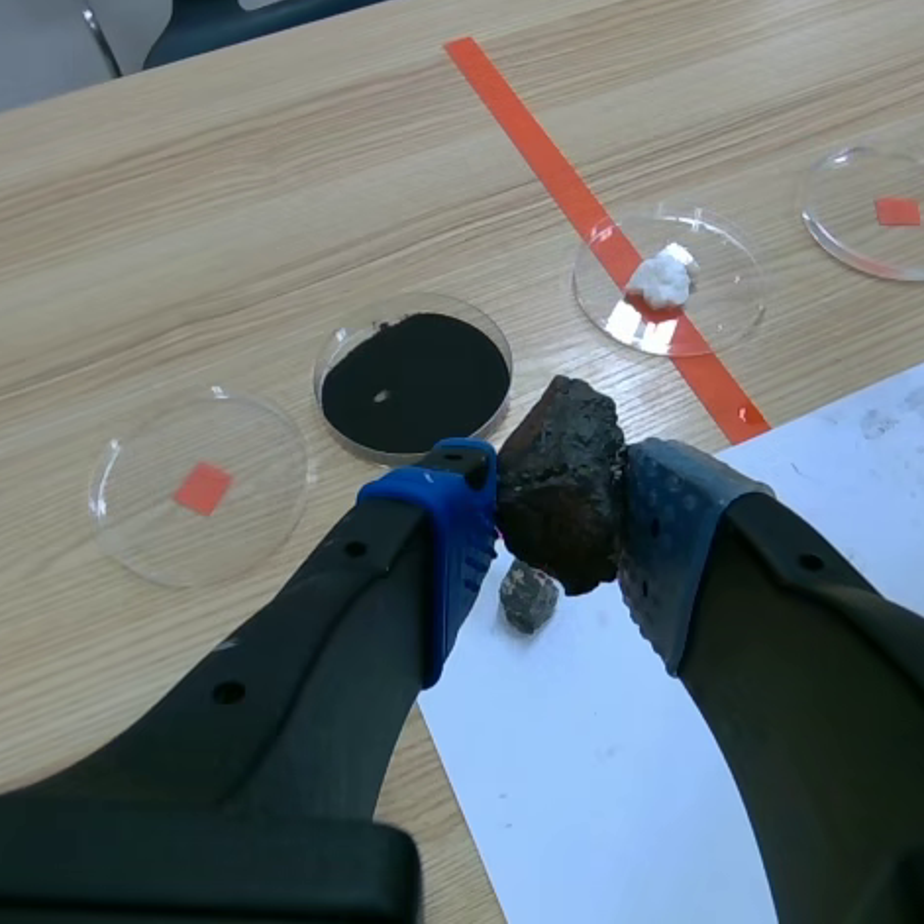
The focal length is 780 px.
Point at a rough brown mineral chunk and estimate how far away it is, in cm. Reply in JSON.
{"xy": [564, 462], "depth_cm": 14.0}
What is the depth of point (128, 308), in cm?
37.4
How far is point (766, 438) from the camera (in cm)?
32.5
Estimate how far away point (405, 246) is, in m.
0.39
